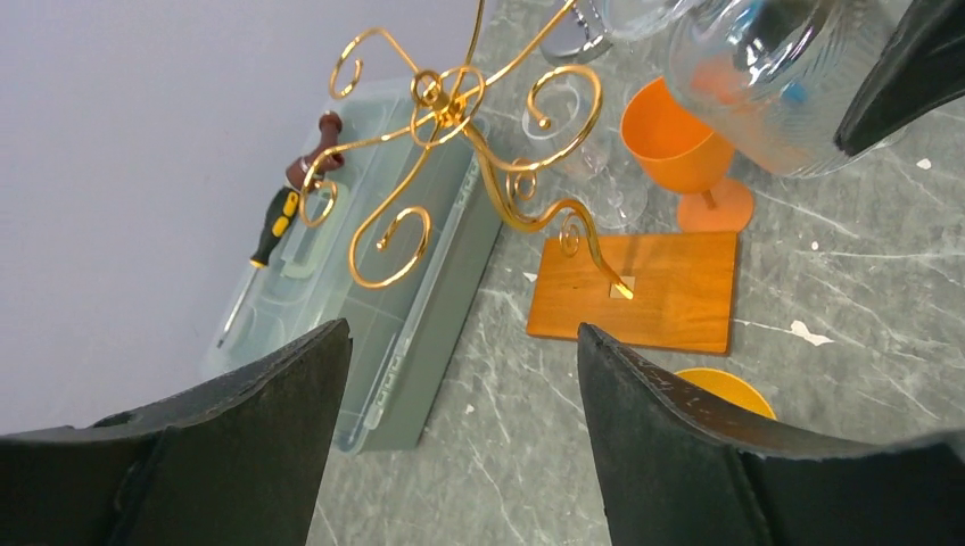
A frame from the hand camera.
In 3D, how far are the fingertips from the gold rack at (x=447, y=107)? -> ~7.4 inches.
